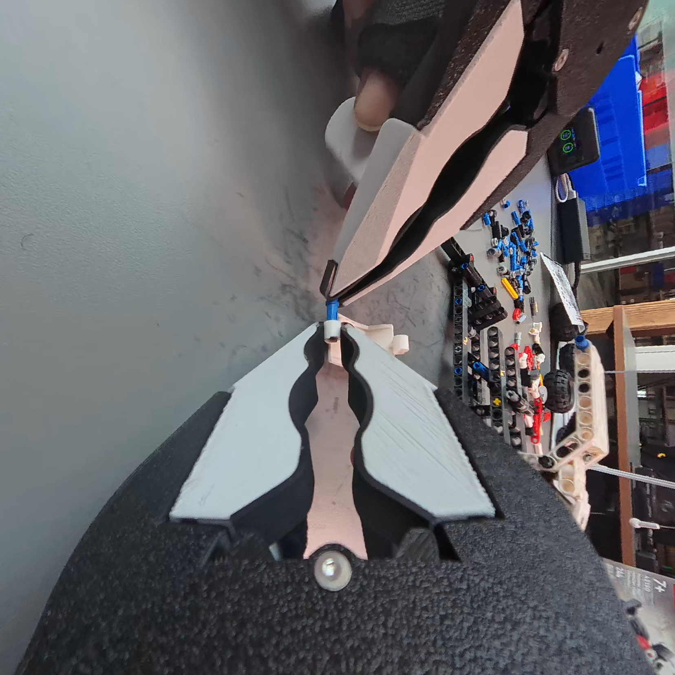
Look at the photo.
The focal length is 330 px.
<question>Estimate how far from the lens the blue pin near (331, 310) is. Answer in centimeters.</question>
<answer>14.2 cm</answer>
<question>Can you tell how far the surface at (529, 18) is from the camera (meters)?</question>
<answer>0.105 m</answer>
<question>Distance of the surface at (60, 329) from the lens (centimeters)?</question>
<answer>8.8 cm</answer>
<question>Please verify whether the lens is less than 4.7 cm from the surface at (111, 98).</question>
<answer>no</answer>
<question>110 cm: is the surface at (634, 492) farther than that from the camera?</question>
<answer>yes</answer>
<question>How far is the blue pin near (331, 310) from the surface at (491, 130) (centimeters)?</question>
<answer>9.2 cm</answer>
